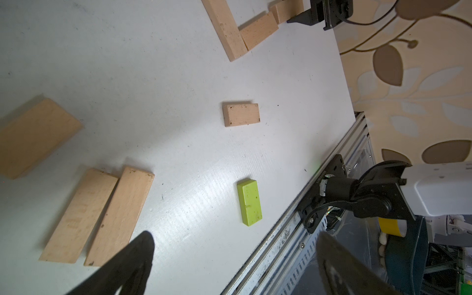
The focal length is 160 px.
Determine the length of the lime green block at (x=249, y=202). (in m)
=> At its longest, the lime green block at (x=249, y=202) measures roughly 0.062 m.
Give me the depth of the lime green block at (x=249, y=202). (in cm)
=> The distance from the camera to the lime green block at (x=249, y=202) is 24.9 cm.
